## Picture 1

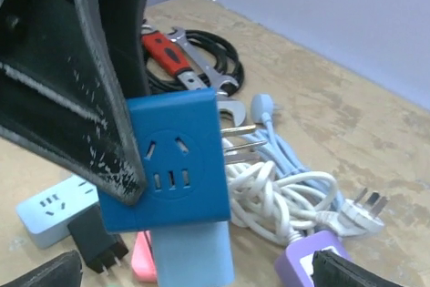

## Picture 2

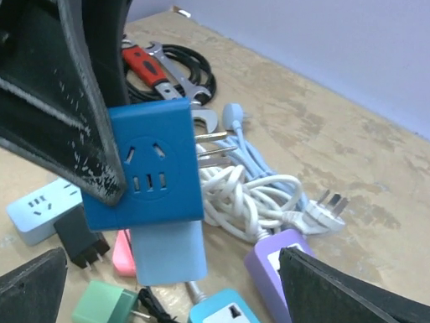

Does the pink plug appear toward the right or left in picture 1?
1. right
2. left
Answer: 2
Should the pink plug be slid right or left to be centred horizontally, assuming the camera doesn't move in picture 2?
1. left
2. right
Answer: 2
